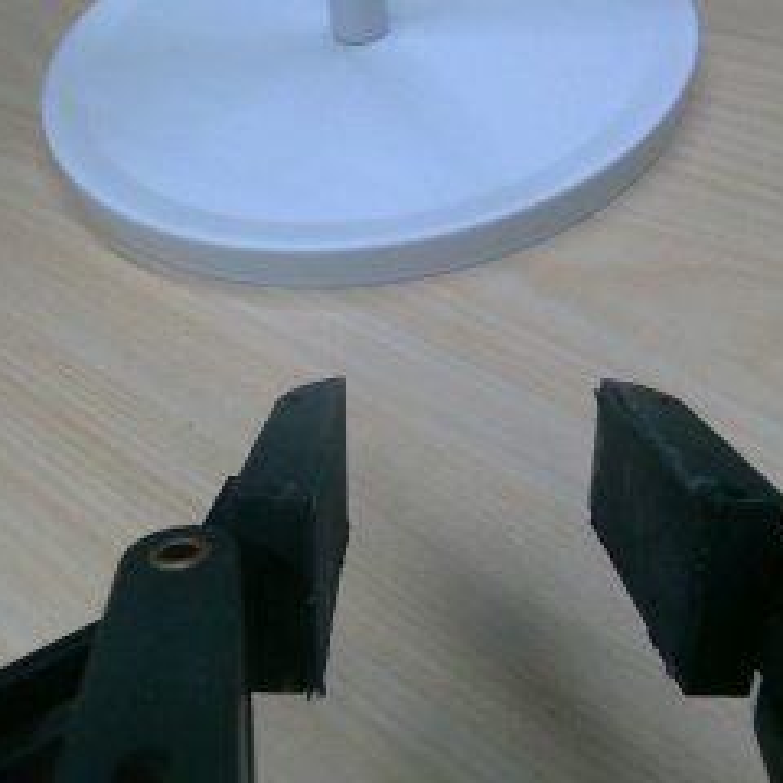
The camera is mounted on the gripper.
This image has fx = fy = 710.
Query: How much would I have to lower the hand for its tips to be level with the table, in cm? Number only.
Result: 3.5
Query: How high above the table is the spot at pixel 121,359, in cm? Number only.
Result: 0.0
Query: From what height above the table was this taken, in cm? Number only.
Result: 13.1
